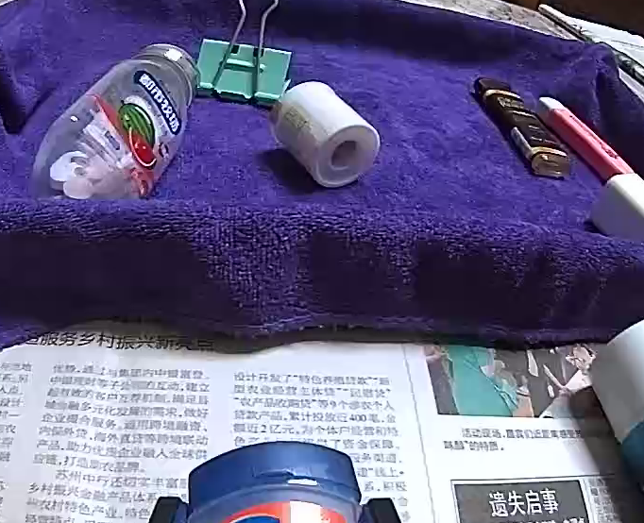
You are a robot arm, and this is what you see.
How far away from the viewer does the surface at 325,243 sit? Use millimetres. Approximately 149mm
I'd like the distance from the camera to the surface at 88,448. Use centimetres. Approximately 12.8cm
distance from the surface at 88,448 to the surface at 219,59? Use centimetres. Approximately 18.5cm
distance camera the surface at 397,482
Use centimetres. Approximately 13.7cm
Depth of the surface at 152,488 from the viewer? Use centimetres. Approximately 12.4cm
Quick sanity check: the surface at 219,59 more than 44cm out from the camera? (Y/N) N
